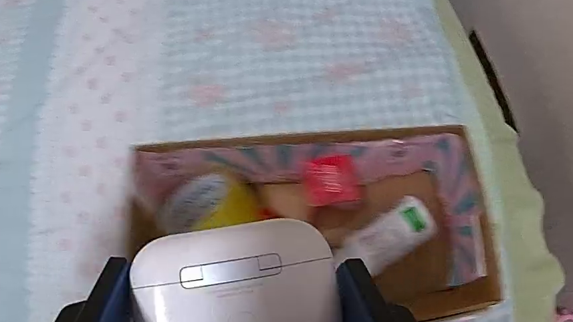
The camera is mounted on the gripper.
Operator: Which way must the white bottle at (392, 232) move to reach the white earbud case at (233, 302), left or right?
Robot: Left.
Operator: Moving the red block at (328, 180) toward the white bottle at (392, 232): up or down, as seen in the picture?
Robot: Down.
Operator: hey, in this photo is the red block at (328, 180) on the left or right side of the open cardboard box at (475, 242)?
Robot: Left.
